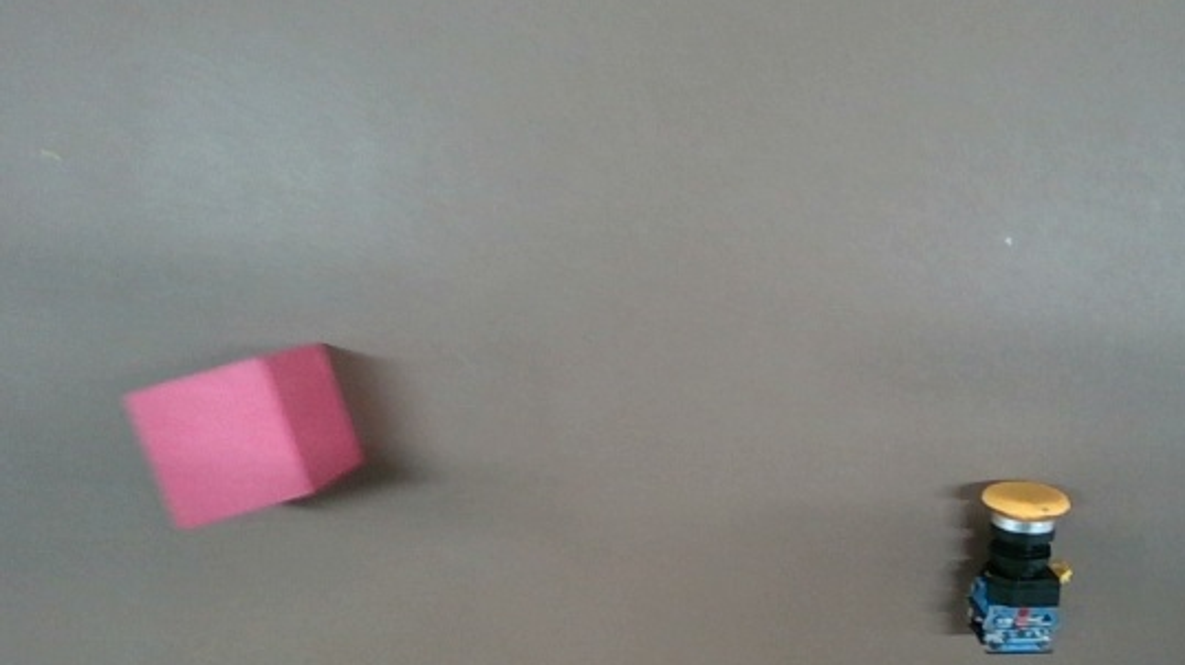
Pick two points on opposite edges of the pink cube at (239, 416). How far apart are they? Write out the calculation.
Real size ≈ 5.7 cm
Edge pixels: (225, 367), (265, 504)
Size in pixels = √((265 - 225)² + (504 - 367)²) = 143 px
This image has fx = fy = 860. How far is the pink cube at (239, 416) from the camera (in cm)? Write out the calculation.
Depth = focal length · real size / size in pixels = 860 · 5.7 / 143 = 34.3 cm
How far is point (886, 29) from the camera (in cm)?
37.0
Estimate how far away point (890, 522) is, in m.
0.419
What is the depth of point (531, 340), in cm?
39.5
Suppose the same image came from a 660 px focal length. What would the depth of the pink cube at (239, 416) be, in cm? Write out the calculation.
Depth = focal length · real size / size in pixels = 660 · 5.7 / 143 = 26.3 cm
